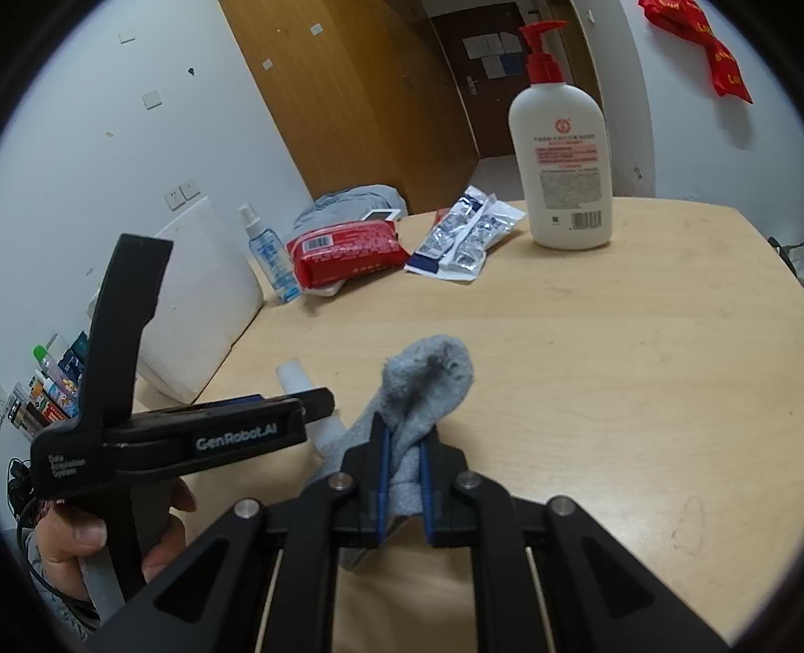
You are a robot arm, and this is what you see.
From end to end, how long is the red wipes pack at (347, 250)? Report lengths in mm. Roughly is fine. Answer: Looks like 106 mm.
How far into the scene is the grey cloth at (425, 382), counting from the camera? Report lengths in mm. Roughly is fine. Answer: It's 108 mm away.
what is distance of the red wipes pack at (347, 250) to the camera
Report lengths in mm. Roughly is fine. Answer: It's about 284 mm away.
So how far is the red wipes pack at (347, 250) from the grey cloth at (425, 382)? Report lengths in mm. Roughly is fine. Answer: I get 213 mm.
